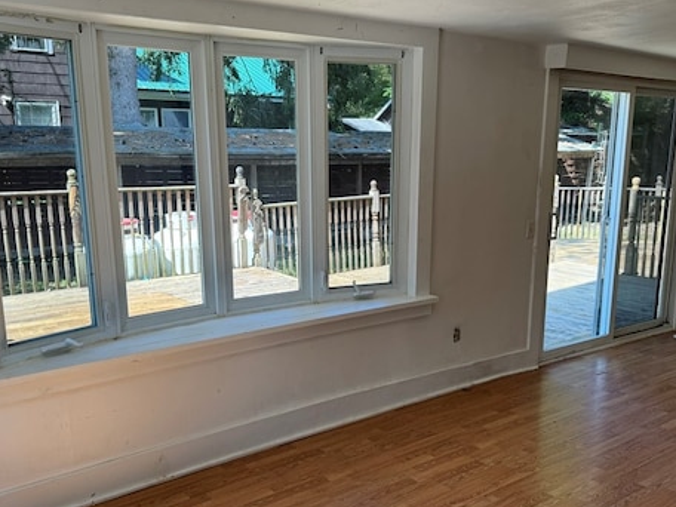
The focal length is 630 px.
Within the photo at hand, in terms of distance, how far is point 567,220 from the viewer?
15.4ft

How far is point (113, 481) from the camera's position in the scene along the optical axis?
2.79 m

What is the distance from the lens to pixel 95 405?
8.92ft

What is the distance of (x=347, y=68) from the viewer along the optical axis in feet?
11.6

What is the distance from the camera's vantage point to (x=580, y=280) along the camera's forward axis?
5.30 meters

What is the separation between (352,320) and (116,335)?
4.05 feet

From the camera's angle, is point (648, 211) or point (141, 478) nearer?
point (141, 478)

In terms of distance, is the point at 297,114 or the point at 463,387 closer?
the point at 297,114

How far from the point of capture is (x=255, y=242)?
11.1 ft

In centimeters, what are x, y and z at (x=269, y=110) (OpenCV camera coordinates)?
(-36, -74, 334)

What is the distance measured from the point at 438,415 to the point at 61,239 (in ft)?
7.34

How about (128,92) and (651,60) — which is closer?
(128,92)

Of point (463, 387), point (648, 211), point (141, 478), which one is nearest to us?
point (141, 478)

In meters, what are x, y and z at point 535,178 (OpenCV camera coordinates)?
(1.30, -0.49, 4.19)

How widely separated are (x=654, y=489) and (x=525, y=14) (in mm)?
2297

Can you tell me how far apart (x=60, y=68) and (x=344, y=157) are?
4.91 ft

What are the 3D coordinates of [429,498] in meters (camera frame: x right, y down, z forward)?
(0.41, 1.10, 2.77)

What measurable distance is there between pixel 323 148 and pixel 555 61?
164 centimetres

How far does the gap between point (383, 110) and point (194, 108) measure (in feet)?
3.60

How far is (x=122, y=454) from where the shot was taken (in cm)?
281

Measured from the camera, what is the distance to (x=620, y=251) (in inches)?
194

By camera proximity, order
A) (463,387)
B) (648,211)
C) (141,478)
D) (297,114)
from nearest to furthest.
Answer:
(141,478)
(297,114)
(463,387)
(648,211)

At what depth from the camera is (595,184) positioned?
4798 mm
